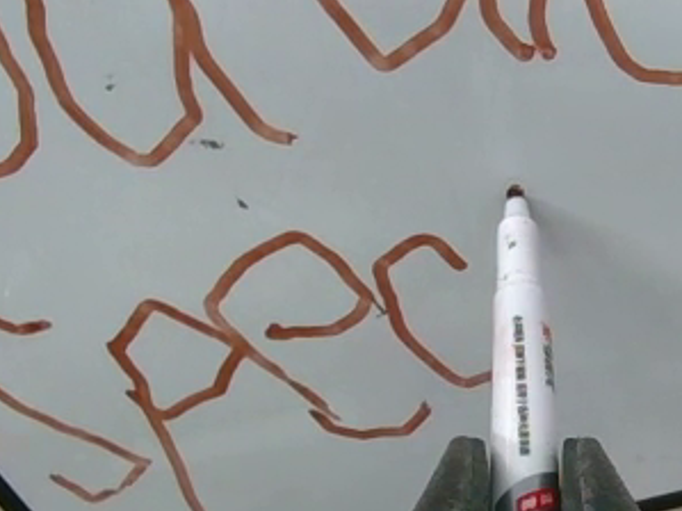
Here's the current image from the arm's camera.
### Is the spot at pixel (384, 466) nearer the camera than the spot at pixel (33, 144), or is it the reverse? Tell me briefly.
That would be the spot at pixel (33, 144).

### Is the spot at pixel (23, 270) nearer the camera than the spot at pixel (60, 23), or is it the reverse? Tell me briefly.
That would be the spot at pixel (60, 23).

### Is the spot at pixel (480, 28) nearer the camera than the spot at pixel (76, 414), or is it the reverse? Tell me briefly.
That would be the spot at pixel (480, 28).

### Find the depth of the spot at pixel (131, 334). A rough figure will do. Tell me briefly.
Roughly 9 inches from the viewpoint.

### The spot at pixel (33, 144) is how far from the spot at pixel (131, 334)? A rough figure will do. Tell me briefly.
2 inches

